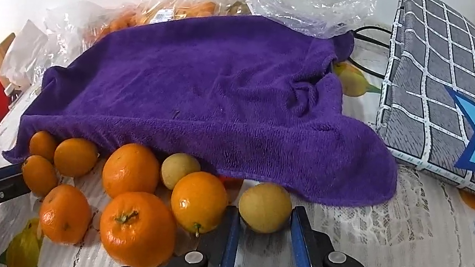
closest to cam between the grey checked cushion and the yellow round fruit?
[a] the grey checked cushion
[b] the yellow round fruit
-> [b]
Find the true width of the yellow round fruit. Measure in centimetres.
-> 3 centimetres
